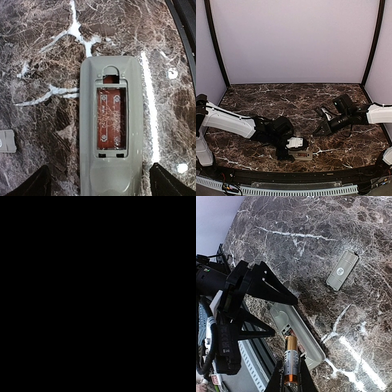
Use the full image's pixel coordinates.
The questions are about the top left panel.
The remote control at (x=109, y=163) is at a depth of 9.2 cm.
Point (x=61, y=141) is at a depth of 11.8 cm.
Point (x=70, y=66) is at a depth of 12.7 cm.
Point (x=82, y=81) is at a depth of 10.6 cm.
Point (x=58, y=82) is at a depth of 12.6 cm.
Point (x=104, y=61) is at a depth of 10.3 cm.
